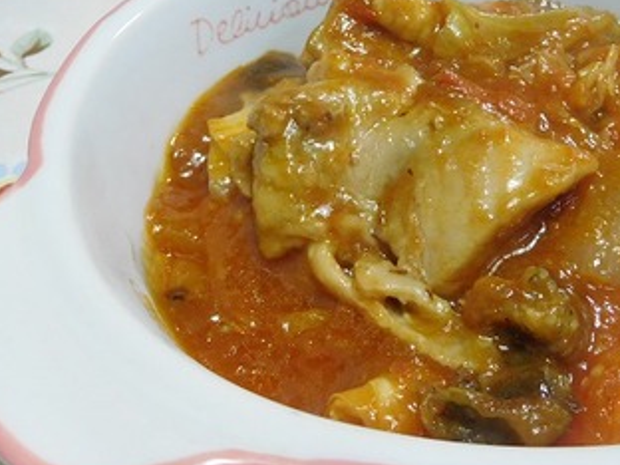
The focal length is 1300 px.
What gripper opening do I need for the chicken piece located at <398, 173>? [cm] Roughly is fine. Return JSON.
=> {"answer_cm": 3}
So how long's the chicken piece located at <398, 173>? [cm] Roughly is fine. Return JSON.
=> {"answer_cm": 6}
